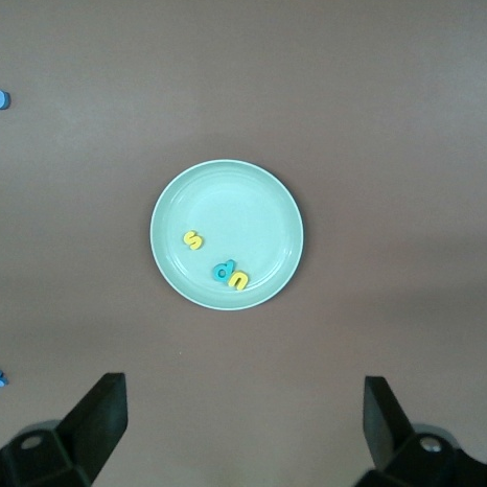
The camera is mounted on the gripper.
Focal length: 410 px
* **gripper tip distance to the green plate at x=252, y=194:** 38.7 centimeters
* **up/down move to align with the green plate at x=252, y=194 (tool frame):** 7.3 centimeters up
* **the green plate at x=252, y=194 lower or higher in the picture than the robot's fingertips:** higher
